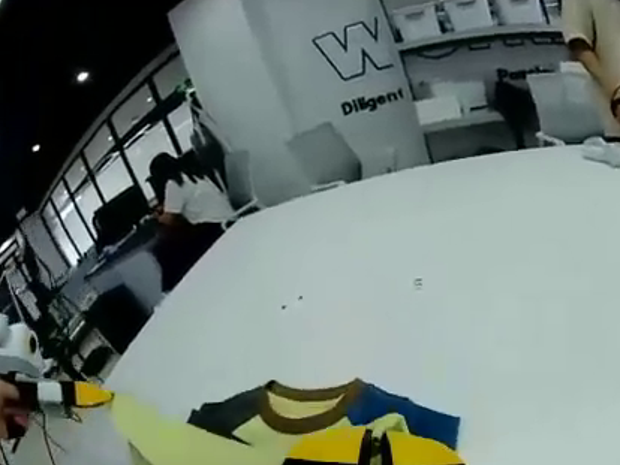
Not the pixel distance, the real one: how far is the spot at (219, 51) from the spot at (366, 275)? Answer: The distance is about 99.2 inches.
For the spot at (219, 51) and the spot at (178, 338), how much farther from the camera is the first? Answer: Something like 64.9 inches.
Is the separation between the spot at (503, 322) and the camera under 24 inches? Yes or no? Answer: yes
